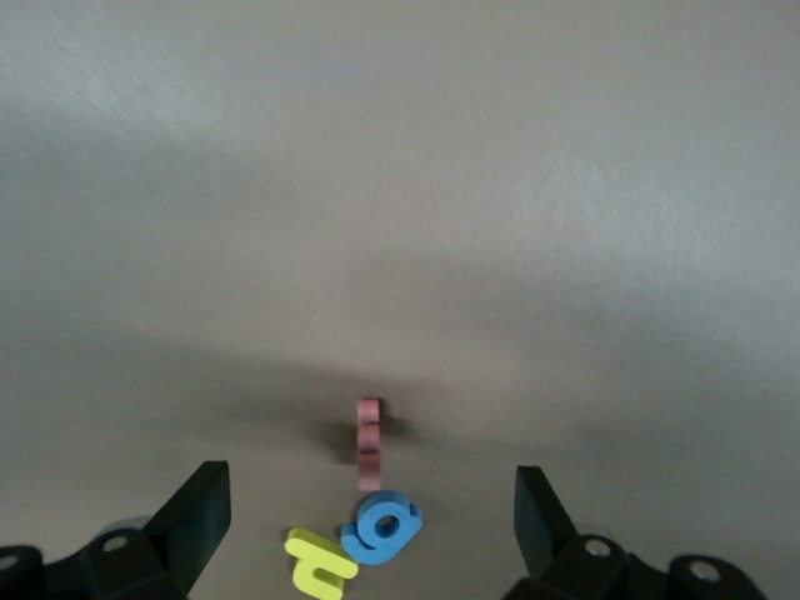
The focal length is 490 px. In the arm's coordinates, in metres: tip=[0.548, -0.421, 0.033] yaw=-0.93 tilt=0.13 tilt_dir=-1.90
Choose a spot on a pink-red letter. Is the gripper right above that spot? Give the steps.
Pink-red letter: pixel (369, 440)
Spot straight below the gripper: (372, 458)
Offset right in the picture ≈ 0.000 m
Offset up in the picture ≈ 0.006 m
Picture right, in the arm's axes = (cos(yaw), sin(yaw)) = (cos(-0.93), sin(-0.93)) = (0.598, -0.802)
Picture up, in the arm's axes = (-sin(yaw), cos(yaw)) = (0.802, 0.598)
Move = offset right * picture right + offset up * picture up = 0.000 * (0.598, -0.802) + 0.006 * (0.802, 0.598) = (0.005, 0.004) m
Target = tip + move = (0.548, -0.421) + (0.005, 0.004) = (0.553, -0.417) m
Distance to move = sqrt(0.005^2 + 0.004^2) = 0.006 m
Lined up (within 0.02 m)? 0.006 < 0.02, so yes
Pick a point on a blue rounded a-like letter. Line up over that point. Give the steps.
Blue rounded a-like letter: pixel (380, 526)
Spot straight below the gripper: (372, 458)
Offset right in the picture ≈ 0.002 m
Offset up in the picture ≈ -0.043 m
Picture right, in the arm's axes = (cos(yaw), sin(yaw)) = (cos(-0.93), sin(-0.93)) = (0.598, -0.802)
Picture up, in the arm's axes = (-sin(yaw), cos(yaw)) = (0.802, 0.598)
Move = offset right * picture right + offset up * picture up = 0.002 * (0.598, -0.802) + (-0.043) * (0.802, 0.598) = (-0.033, -0.027) m
Target = tip + move = (0.548, -0.421) + (-0.033, -0.027) = (0.515, -0.448) m
Distance to move = sqrt((-0.033)^2 + (-0.027)^2) = 0.043 m
Lined up to begin with (within 0.02 m)? 0.043 >= 0.02, so no
